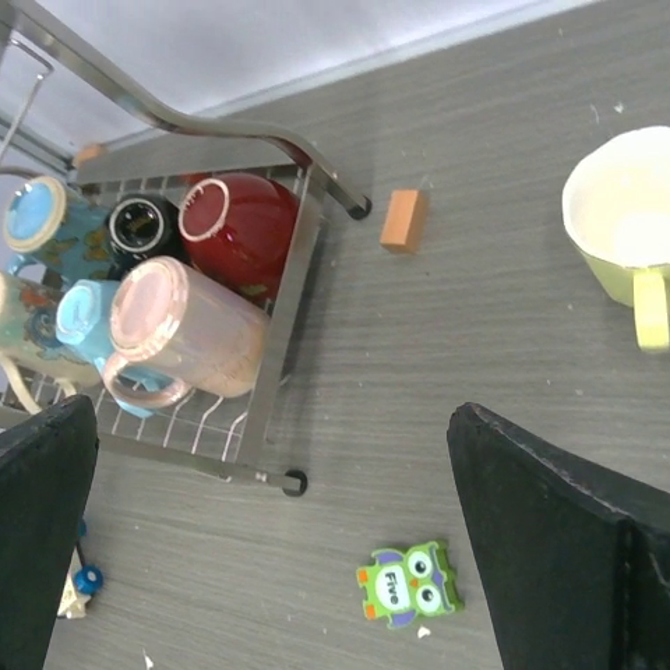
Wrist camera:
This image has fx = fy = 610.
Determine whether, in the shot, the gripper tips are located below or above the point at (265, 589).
above

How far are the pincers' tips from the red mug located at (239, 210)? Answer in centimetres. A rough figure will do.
37 centimetres

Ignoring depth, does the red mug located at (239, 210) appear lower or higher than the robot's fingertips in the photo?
higher

